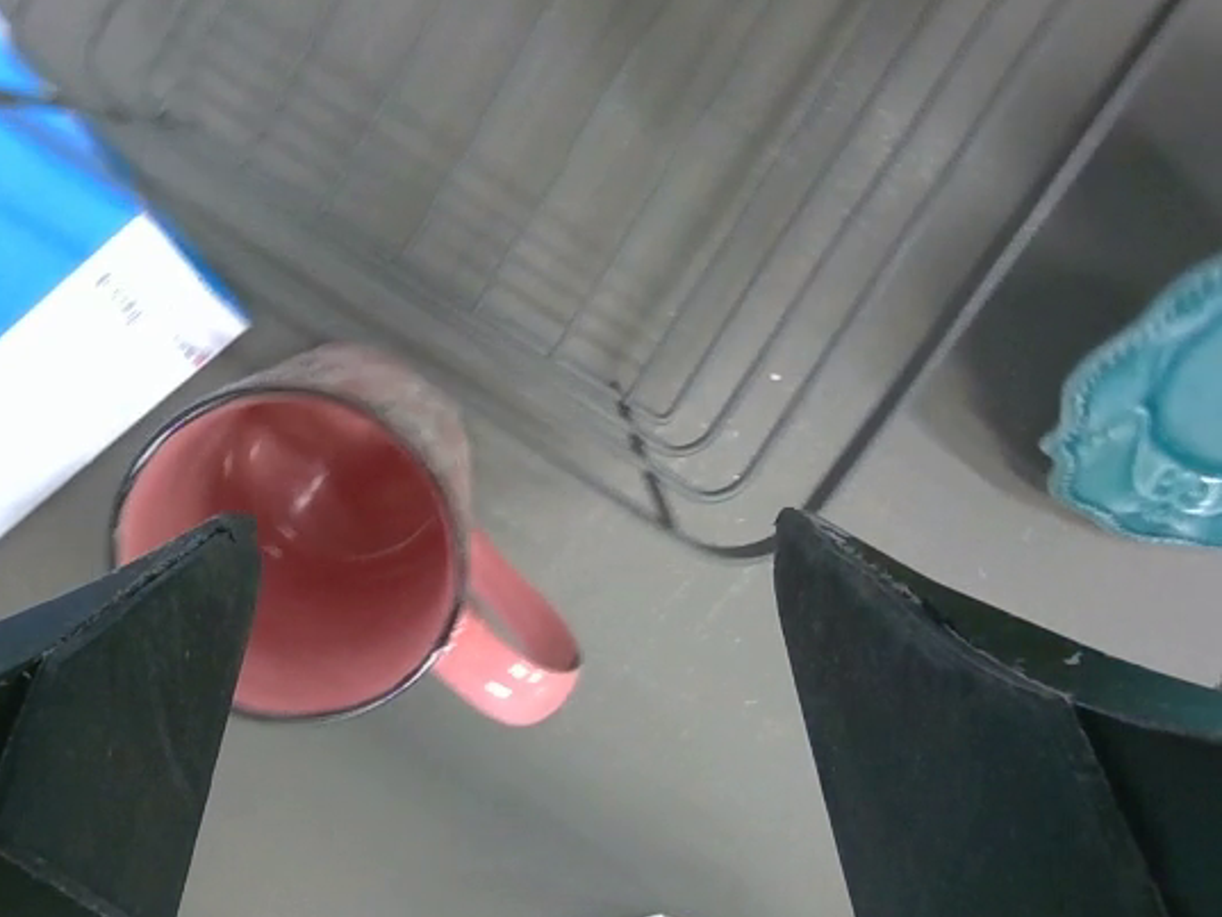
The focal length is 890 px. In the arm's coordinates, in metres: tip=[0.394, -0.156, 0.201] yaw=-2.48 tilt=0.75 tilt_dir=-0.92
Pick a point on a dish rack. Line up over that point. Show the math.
Dish rack: at (672, 174)
Going straight down, the gripper lands at: (514, 413)
Offset right in the picture ≈ 0.056 m
Offset up in the picture ≈ 0.085 m
Picture right, in the arm's axes = (cos(yaw), sin(yaw)) = (cos(-2.48), sin(-2.48)) = (-0.789, -0.614)
Picture up, in the arm's axes = (-sin(yaw), cos(yaw)) = (0.614, -0.789)
Move = offset right * picture right + offset up * picture up = 0.056 * (-0.789, -0.614) + 0.085 * (0.614, -0.789) = (0.008, -0.101) m
Target = tip + move = (0.394, -0.156) + (0.008, -0.101) = (0.402, -0.257) m
Distance to move = sqrt(0.008^2 + (-0.101)^2) = 0.101 m
Lined up before moving (within 0.02 m)? 0.101 >= 0.02, so no
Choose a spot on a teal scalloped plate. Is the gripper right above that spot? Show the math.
Teal scalloped plate: at (1134, 447)
Going straight down, the gripper lands at: (514, 413)
Offset right in the picture ≈ 0.225 m
Offset up in the picture ≈ -0.012 m
Picture right, in the arm's axes = (cos(yaw), sin(yaw)) = (cos(-2.48), sin(-2.48)) = (-0.789, -0.614)
Picture up, in the arm's axes = (-sin(yaw), cos(yaw)) = (0.614, -0.789)
Move = offset right * picture right + offset up * picture up = 0.225 * (-0.789, -0.614) + (-0.012) * (0.614, -0.789) = (-0.185, -0.129) m
Target = tip + move = (0.394, -0.156) + (-0.185, -0.129) = (0.209, -0.285) m
Distance to move = sqrt((-0.185)^2 + (-0.129)^2) = 0.226 m
Lined up (within 0.02 m)? 0.226 >= 0.02, so no
